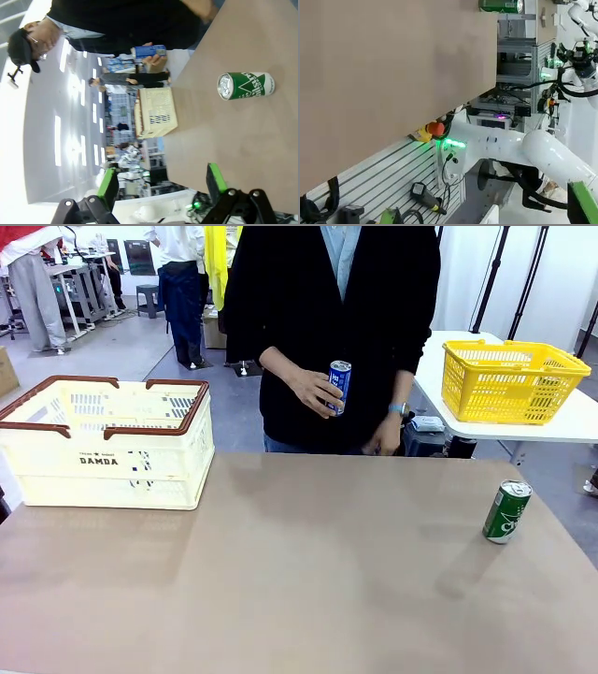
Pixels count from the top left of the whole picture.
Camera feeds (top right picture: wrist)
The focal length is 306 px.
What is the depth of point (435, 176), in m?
1.115
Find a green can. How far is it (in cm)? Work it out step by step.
Position in the image: (500, 4)
Endpoints: (478, 3), (522, 5)
Span in pixels = √((522 - 478)² + (5 - 3)²) = 44 px
Actual span ≈ 14.2 cm
Distance from the camera = focal length · actual span / span in pixels = 306 · 14.2 / 44 = 98.8 cm
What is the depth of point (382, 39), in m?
0.550
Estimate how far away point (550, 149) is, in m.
0.959
